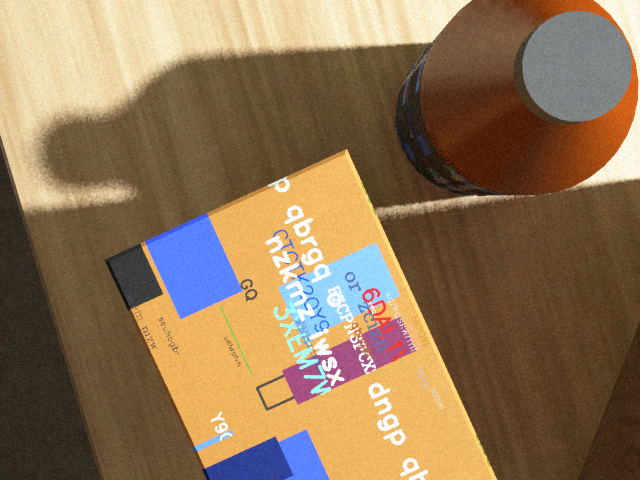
Q1. Nearer to camera: pixel (x=287, y=216), or the bottle at pixel (x=518, y=98)?
A1. pixel (x=287, y=216)

Q2. Can you tell how far pixel (x=492, y=254) is from the camera, in centimetres? No need to be exact.
A2. 52

Q3. Does pixel (x=623, y=130) appear closer to the camera than pixel (x=21, y=422) in this picture?
A3. Yes.

Q4. what is distance of pixel (x=363, y=213) to the camera
Use centimetres. No need to be exact.
A4. 23

Q5. Which is nearer to the camera, would you say: pixel (x=534, y=185) or pixel (x=561, y=77)?
A5. pixel (x=561, y=77)

